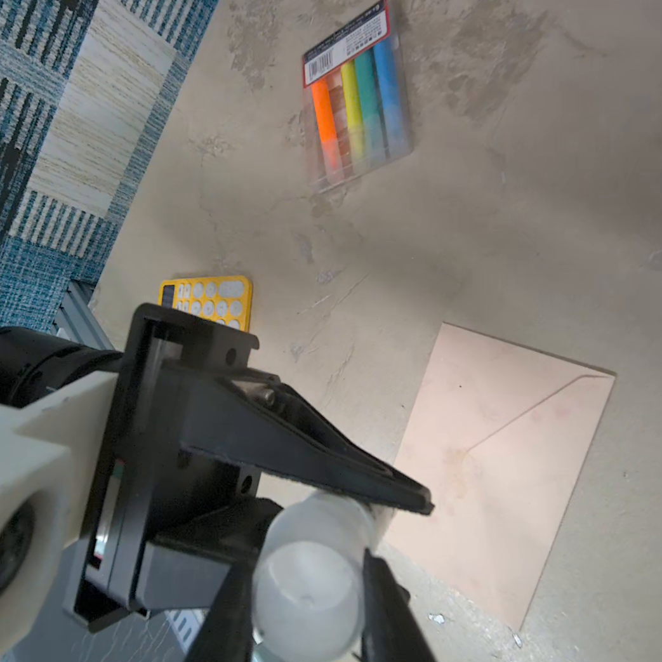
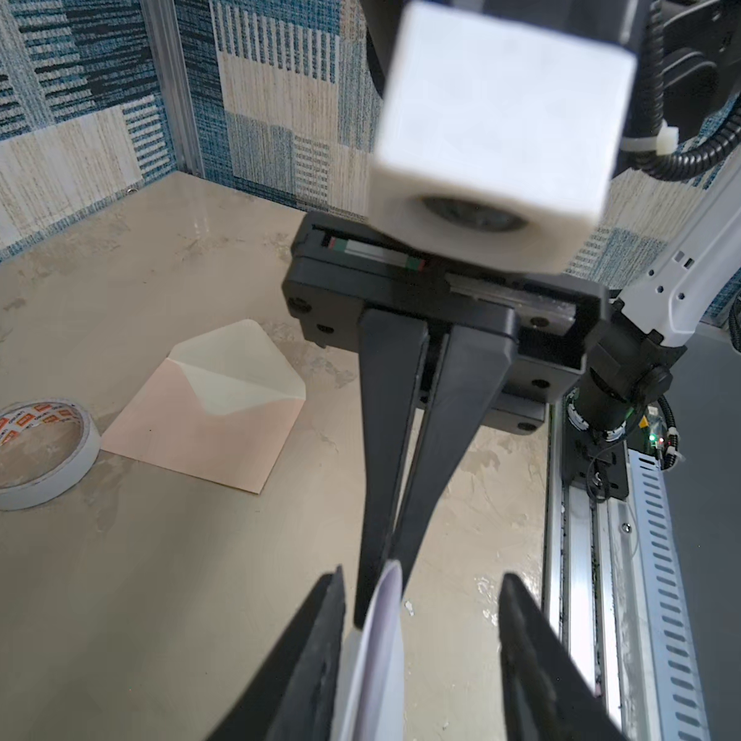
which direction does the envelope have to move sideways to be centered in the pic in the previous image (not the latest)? left
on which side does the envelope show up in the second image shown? left
